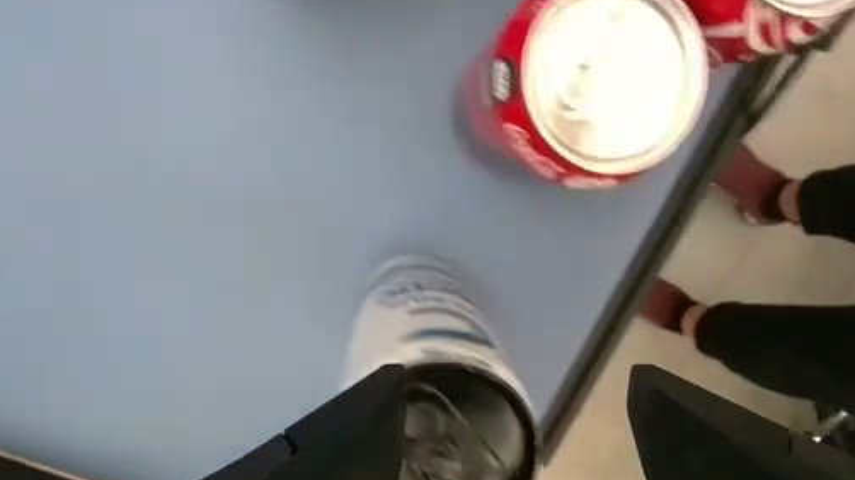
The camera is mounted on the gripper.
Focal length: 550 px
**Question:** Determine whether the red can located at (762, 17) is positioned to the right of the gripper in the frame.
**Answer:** Yep.

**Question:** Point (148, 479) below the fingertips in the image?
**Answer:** Yep.

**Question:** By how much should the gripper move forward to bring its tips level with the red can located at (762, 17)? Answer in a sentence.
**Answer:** The red can located at (762, 17) lies ahead of the gripper tips, along the gripper axis, by 9.1 centimetres.

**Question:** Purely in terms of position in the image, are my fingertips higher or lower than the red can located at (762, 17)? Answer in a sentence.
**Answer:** In the image, the fingertips appear lower than the red can located at (762, 17).

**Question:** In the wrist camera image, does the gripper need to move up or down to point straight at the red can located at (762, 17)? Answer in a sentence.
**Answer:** In the camera picture, the vertical way to aim at the red can located at (762, 17) is up.

